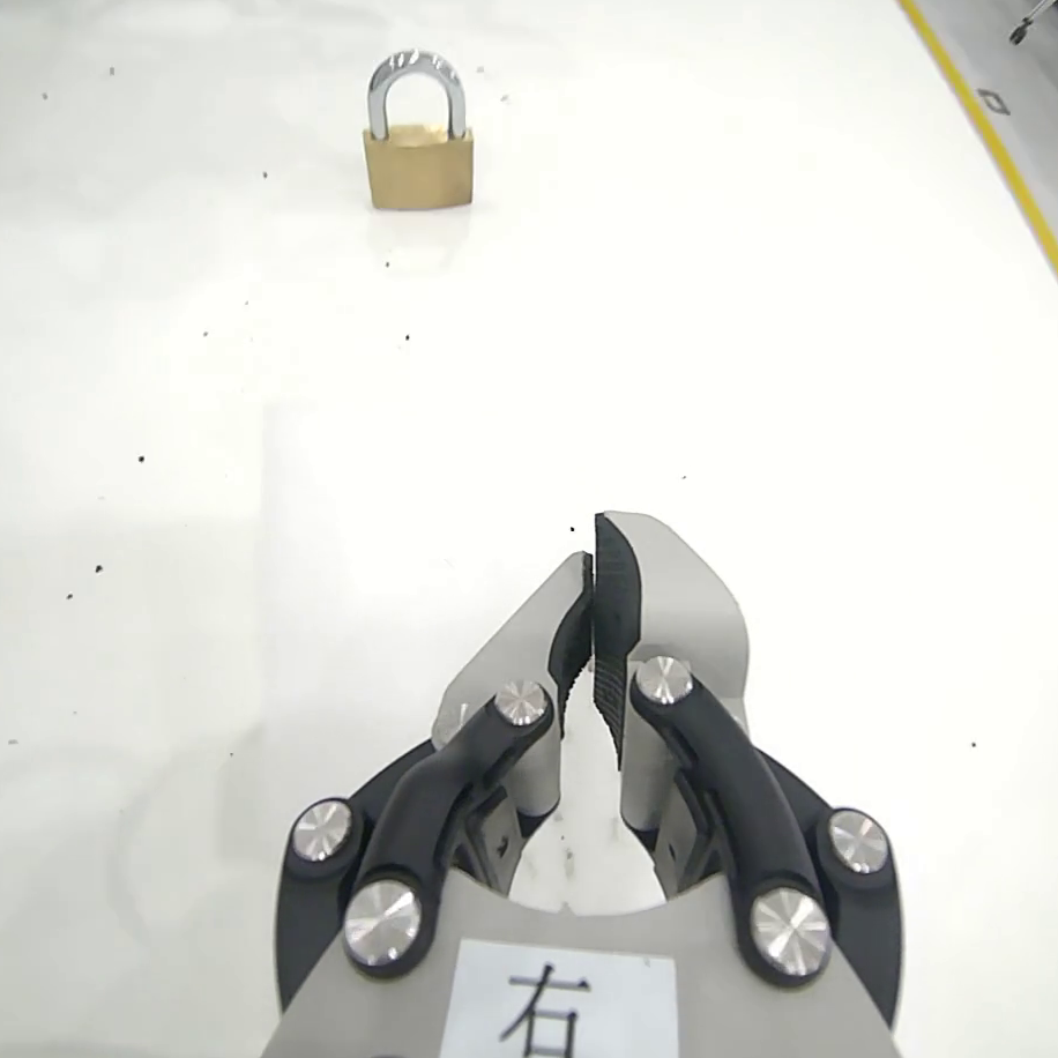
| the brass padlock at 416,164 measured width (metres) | 0.04 |
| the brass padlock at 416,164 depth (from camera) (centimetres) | 23 |
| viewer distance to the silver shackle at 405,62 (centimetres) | 20 |
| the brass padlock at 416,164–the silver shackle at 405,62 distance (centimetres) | 4 |
